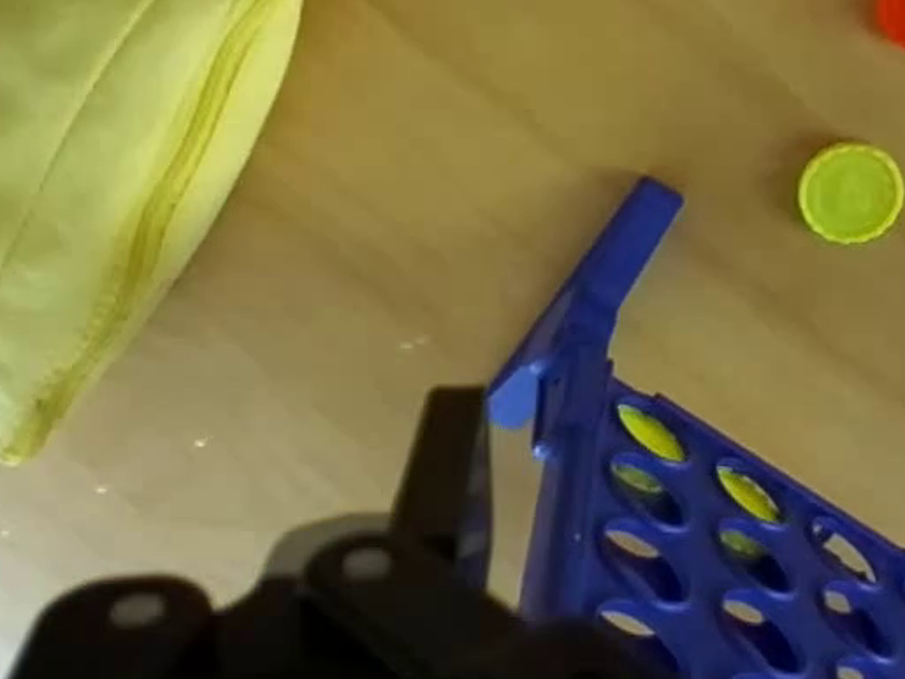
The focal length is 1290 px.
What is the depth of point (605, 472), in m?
0.332
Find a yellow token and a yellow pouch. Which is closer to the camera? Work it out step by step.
Yellow token: at (853, 182), depth ~ 39.4 cm
Yellow pouch: at (88, 94), depth ~ 35.0 cm
Depths: 35.0 < 39.4
Answer: yellow pouch
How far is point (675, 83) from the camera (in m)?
0.391
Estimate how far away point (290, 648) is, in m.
0.111
